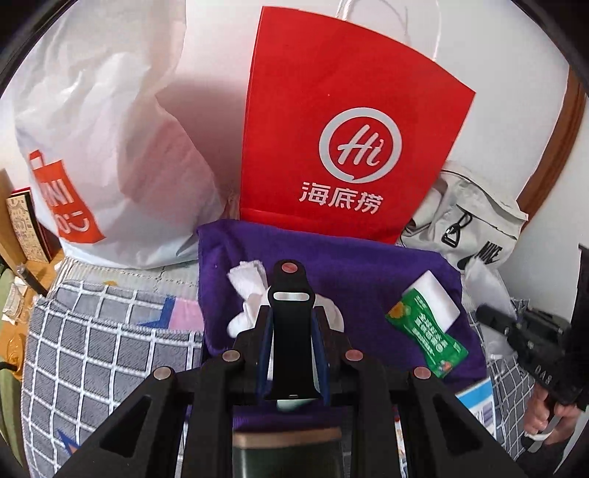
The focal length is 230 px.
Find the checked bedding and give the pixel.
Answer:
[92,331]

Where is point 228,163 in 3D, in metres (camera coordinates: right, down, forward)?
(-0.088, -0.130, 0.295)

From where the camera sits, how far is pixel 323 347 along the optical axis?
8.6cm

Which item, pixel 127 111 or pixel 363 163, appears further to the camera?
pixel 363 163

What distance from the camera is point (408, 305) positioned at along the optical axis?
0.826 feet

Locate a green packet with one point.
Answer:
(427,331)

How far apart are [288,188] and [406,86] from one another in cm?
16.4

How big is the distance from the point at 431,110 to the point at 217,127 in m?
0.260

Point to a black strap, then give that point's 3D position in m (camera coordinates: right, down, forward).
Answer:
(290,294), at (0.000, 0.023, 0.130)

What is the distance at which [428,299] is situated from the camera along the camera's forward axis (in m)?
0.249

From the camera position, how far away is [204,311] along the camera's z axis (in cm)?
18.4

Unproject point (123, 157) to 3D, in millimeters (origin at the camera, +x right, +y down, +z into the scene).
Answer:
(-110, -65, 108)

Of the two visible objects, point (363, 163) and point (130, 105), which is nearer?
point (130, 105)

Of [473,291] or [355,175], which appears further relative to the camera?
[473,291]

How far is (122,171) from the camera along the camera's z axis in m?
0.112

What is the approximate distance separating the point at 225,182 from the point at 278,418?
0.290 meters

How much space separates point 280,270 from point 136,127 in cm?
13.9

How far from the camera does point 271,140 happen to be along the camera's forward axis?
0.628 feet

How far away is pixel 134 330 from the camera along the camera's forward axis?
0.610ft

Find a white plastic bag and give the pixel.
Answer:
[103, 128]

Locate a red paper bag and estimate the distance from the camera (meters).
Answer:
[350, 128], 0.180 meters

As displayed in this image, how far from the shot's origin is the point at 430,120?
165 mm
